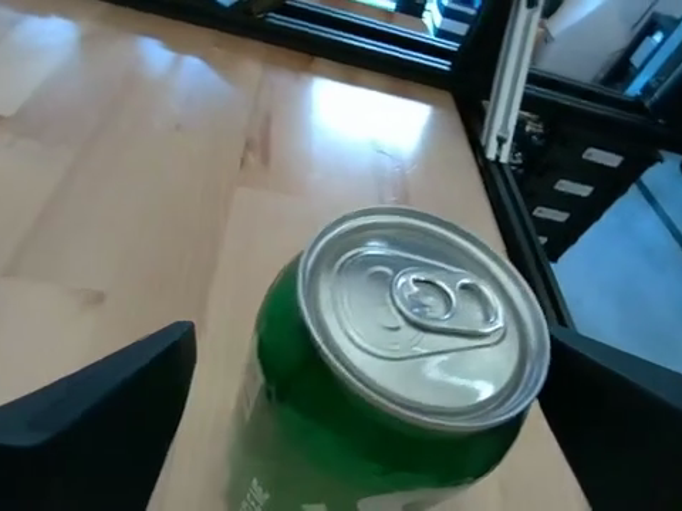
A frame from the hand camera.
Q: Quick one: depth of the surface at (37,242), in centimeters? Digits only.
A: 21.9
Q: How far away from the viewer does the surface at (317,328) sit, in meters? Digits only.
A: 0.082
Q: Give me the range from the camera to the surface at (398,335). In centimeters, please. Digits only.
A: 8.7
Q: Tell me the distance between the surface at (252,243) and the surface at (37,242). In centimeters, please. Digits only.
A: 10.9
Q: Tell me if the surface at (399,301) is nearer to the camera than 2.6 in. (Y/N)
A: N.
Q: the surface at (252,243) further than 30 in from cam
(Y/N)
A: N.
